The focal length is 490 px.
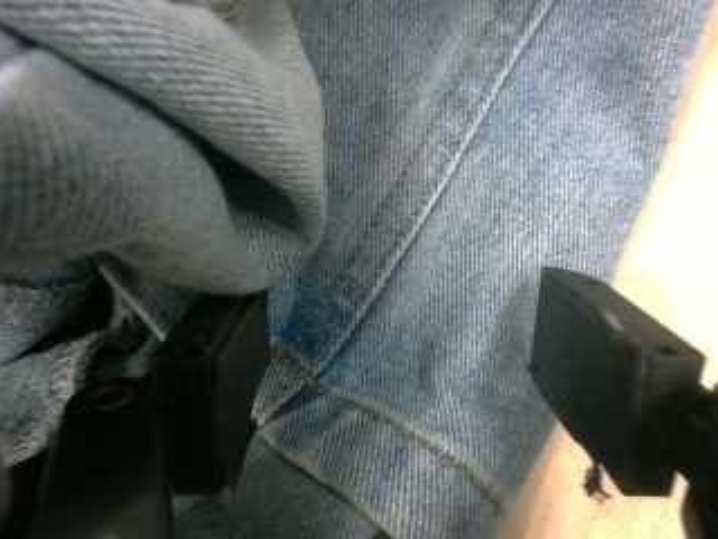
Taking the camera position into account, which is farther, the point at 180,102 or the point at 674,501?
the point at 674,501

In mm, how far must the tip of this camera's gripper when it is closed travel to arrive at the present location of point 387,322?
10

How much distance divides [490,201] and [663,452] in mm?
70

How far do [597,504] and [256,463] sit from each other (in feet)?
0.251

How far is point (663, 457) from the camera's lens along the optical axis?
2.62 inches

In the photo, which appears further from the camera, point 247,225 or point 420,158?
point 420,158

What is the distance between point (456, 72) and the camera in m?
0.126

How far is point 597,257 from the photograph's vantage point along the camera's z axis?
116 millimetres

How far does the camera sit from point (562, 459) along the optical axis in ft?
0.361

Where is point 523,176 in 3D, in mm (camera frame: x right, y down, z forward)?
(41, -23, 121)

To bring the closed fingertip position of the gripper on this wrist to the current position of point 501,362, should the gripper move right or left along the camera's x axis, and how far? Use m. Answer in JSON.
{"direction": "right", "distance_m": 0.023}

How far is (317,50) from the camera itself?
0.416ft

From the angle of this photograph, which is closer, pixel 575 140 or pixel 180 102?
pixel 180 102

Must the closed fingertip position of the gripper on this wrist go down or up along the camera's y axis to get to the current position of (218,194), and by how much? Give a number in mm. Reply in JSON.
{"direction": "up", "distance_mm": 19}

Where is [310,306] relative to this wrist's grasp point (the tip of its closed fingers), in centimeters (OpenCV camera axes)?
(-2.3, 0.2, 1.1)

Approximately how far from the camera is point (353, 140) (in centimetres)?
12.8

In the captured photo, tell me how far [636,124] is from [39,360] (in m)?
0.142

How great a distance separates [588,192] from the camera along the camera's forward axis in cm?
11.8

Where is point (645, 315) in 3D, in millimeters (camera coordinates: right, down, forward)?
(44, 7, 74)

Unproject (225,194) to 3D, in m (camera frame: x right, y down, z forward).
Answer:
(-0.021, -0.012, 0.078)

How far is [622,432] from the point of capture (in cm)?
6.8

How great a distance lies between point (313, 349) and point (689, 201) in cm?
9.9

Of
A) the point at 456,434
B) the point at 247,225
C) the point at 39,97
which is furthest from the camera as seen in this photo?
the point at 456,434

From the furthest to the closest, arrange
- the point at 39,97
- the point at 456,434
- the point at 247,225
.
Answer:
the point at 456,434 > the point at 247,225 > the point at 39,97

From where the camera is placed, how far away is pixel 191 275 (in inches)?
3.10

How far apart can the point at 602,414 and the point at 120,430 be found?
0.067m

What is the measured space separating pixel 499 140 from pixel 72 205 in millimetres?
101
